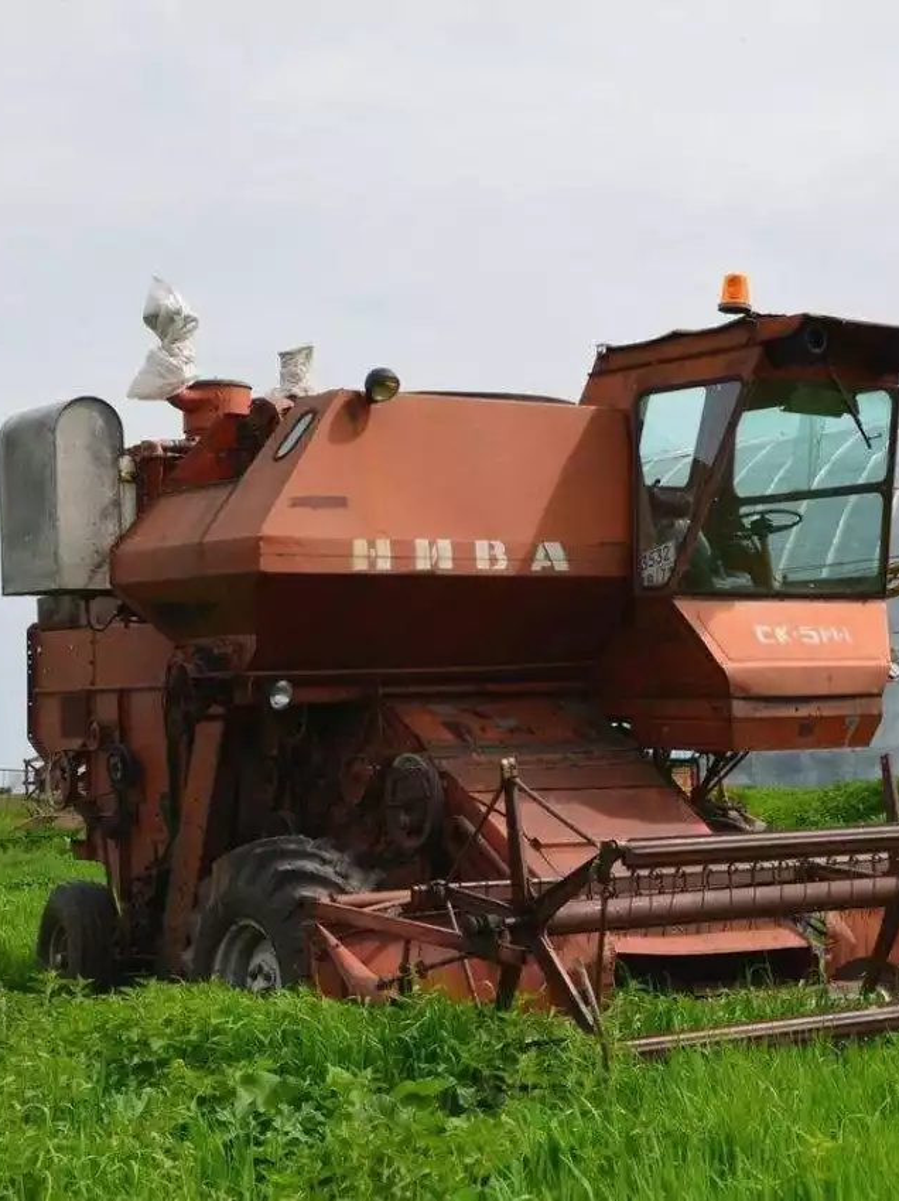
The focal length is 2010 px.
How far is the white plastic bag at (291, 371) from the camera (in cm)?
1076.6
